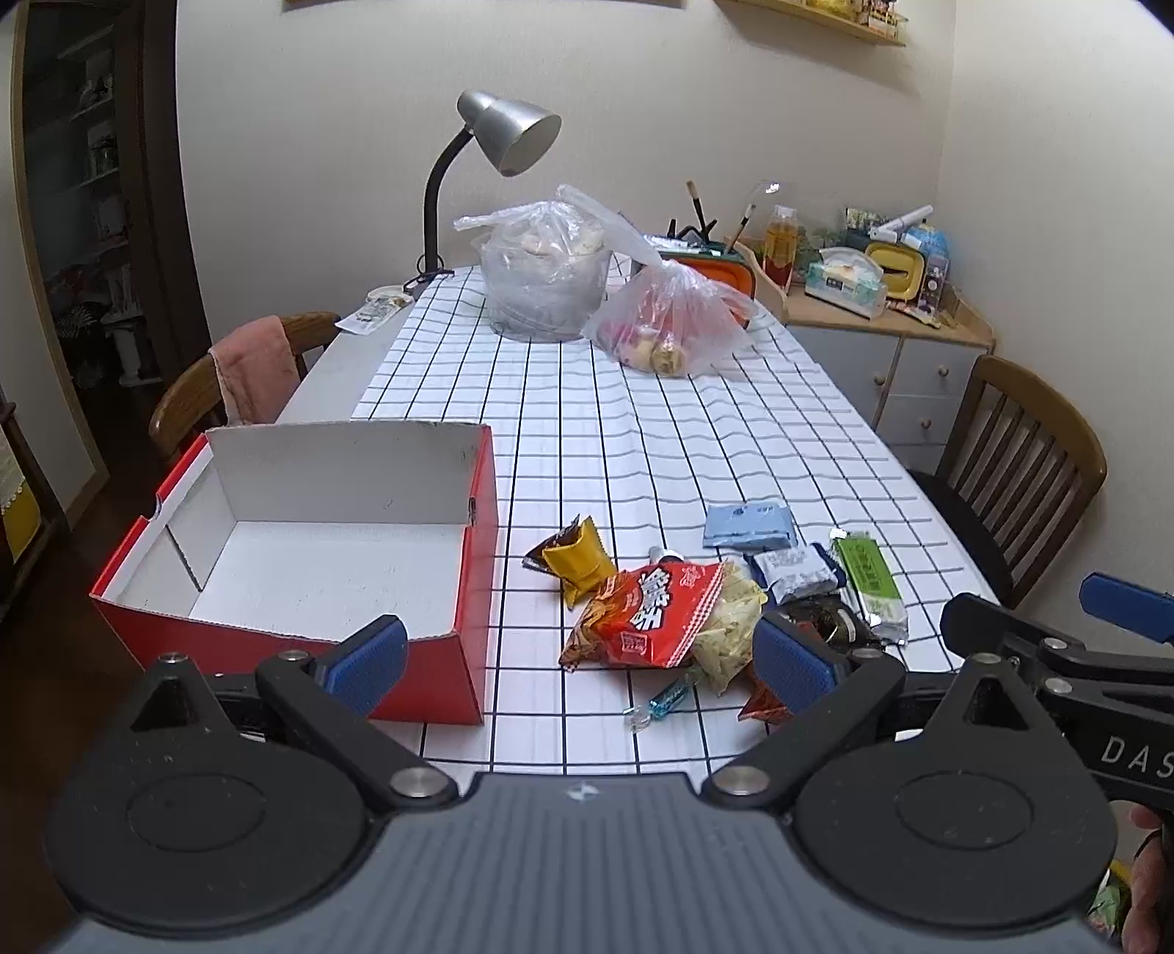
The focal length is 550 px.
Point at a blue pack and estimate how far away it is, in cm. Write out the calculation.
Location: (749, 525)
Edges: (703, 534), (794, 522)
Size in pixels = √((794 - 703)² + (534 - 522)²) = 92 px
True size ≈ 8.6 cm
Distance from the camera = focal length · true size / size in pixels = 550 · 8.6 / 92 = 51.4 cm
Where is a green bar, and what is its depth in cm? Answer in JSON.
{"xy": [870, 584], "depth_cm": 42.8}
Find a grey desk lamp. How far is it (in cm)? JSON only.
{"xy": [507, 133], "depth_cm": 72.7}
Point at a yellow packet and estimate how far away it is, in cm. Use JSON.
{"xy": [580, 562], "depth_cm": 42.3}
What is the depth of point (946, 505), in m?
1.055
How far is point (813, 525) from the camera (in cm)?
51.7
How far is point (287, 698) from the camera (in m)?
0.075
